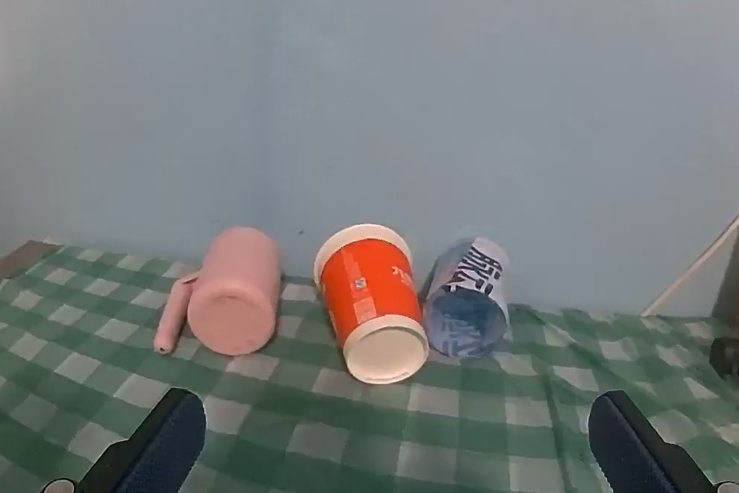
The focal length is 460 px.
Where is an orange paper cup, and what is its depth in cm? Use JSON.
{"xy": [365, 263], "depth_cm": 35.1}
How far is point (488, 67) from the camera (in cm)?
37.3
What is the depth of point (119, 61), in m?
0.39
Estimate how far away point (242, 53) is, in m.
0.39
